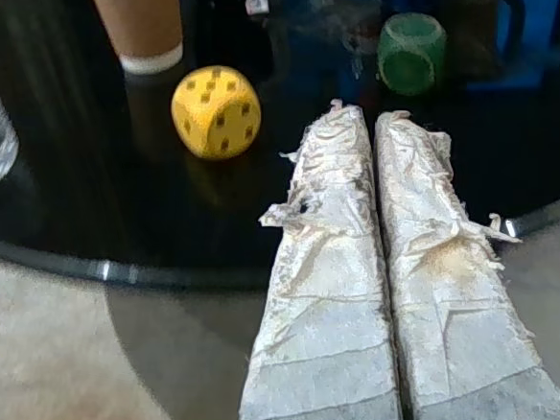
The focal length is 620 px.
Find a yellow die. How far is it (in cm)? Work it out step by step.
Position in the image: (218, 114)
Edge pixels: (201, 68), (231, 156)
Size in pixels = √((231 − 201)² + (156 − 68)²) = 93 px
Actual size ≈ 7.0 cm
Depth = focal length × actual size / size in pixels = 620 × 7.0 / 93 = 46.7 cm
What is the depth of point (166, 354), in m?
0.844
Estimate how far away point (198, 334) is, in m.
0.865
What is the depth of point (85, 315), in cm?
89.9
